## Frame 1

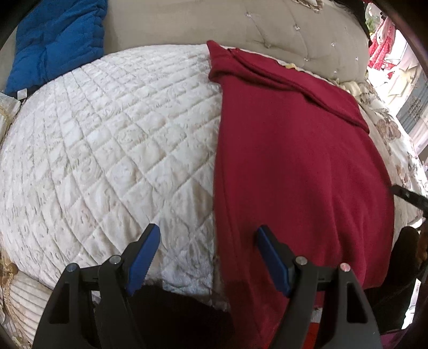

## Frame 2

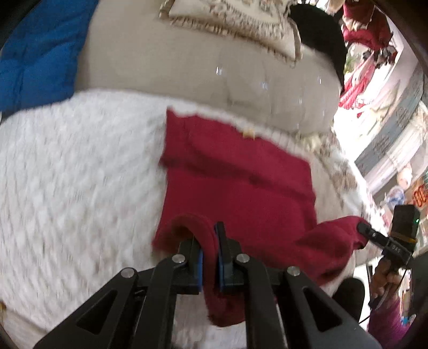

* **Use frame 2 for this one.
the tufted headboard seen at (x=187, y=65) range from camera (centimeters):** 39.0
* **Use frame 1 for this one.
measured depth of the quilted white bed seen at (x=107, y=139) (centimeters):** 15.9
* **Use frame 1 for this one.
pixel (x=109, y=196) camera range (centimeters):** 13.1
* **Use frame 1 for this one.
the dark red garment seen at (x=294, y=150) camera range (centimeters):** 15.3
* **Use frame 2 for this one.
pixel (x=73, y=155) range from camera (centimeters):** 22.6
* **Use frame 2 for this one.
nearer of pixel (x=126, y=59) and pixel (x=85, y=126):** pixel (x=85, y=126)
